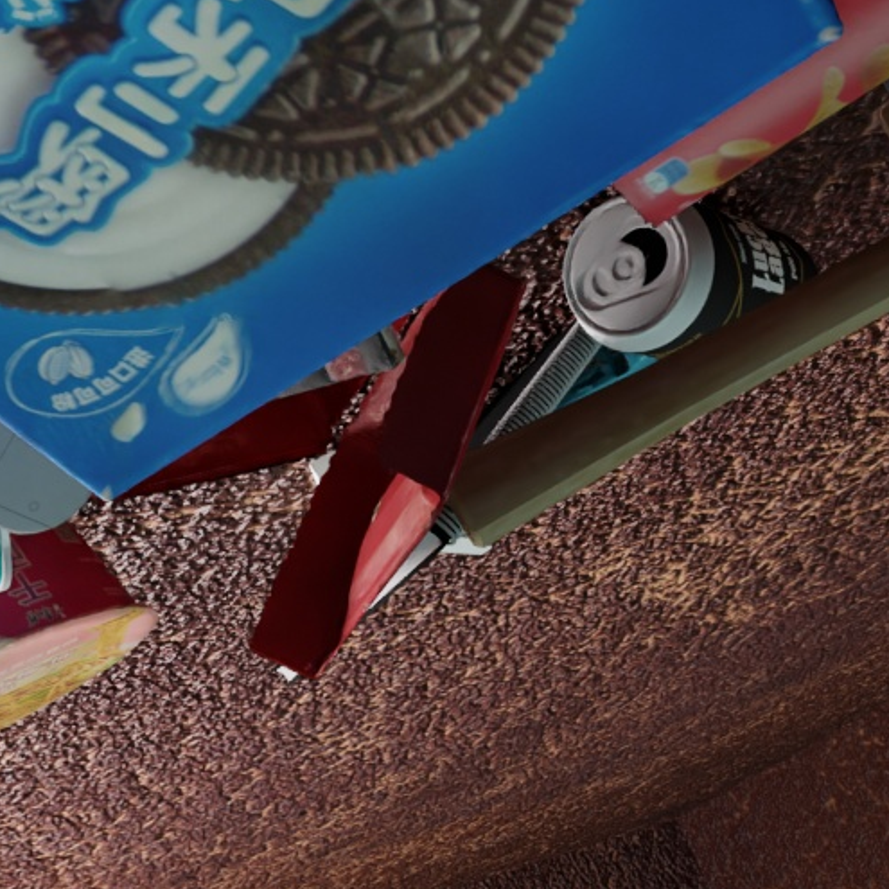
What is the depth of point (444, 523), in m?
0.887
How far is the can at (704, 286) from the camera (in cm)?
74.8
